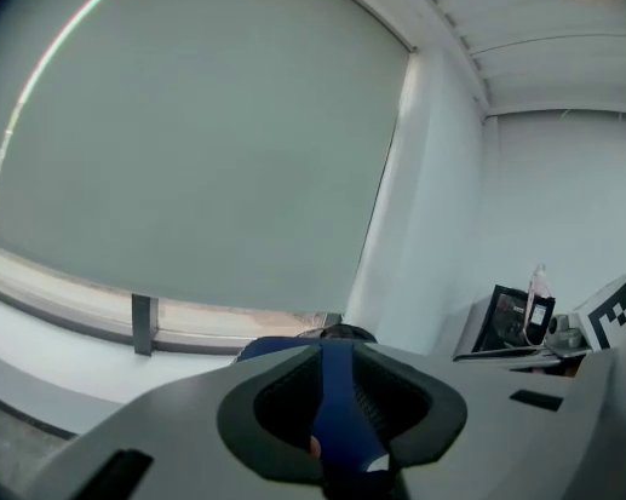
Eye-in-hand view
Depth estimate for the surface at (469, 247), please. roughly 43.8 inches
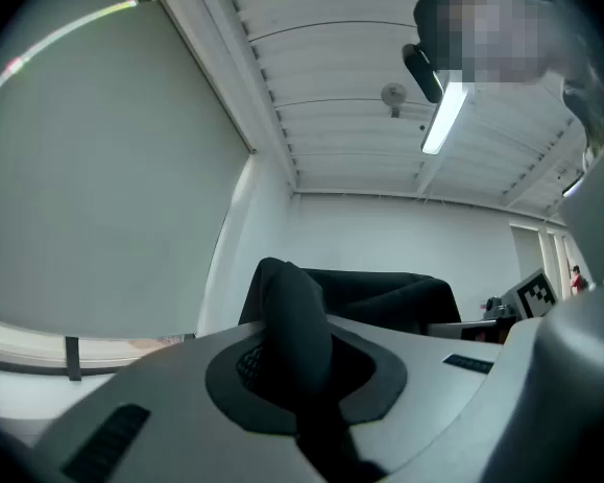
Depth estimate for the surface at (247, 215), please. roughly 49.7 inches
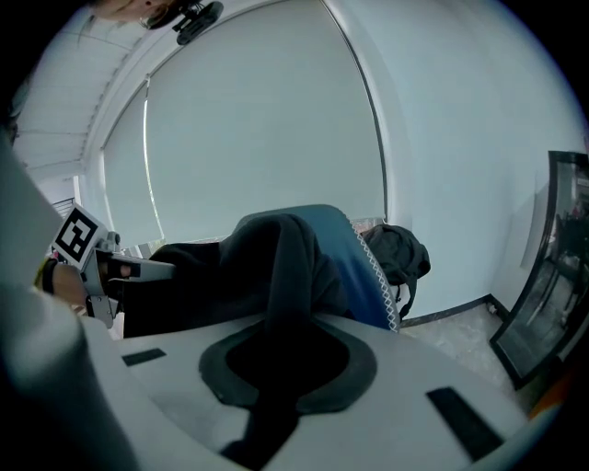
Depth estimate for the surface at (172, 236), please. roughly 35.8 inches
